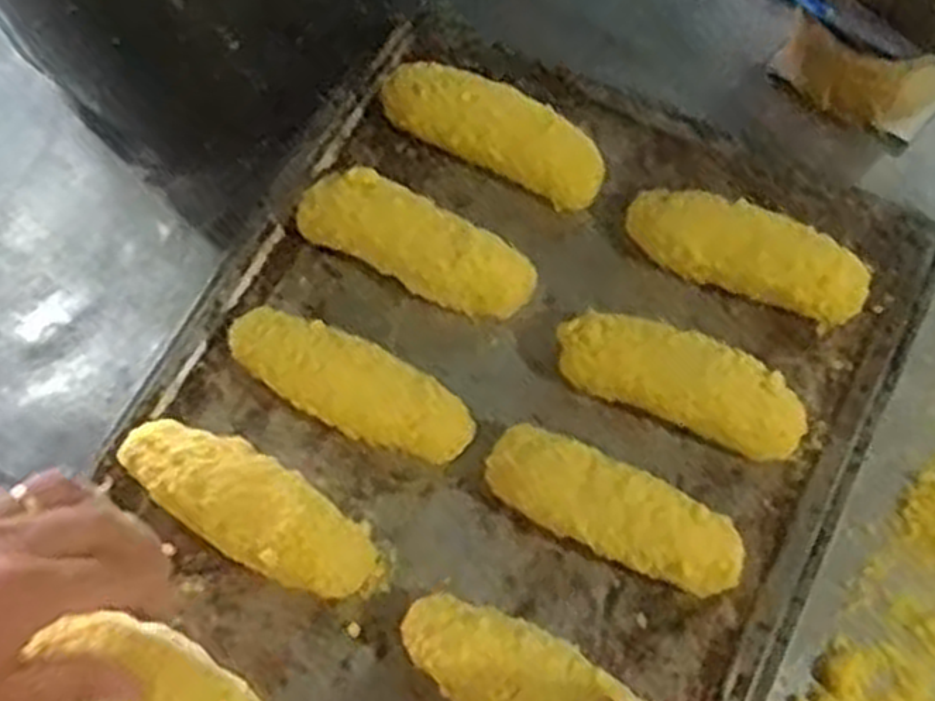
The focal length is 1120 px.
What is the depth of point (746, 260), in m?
0.570
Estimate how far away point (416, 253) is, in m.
0.578
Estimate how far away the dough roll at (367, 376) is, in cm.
56.0
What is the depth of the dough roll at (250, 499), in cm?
53.3
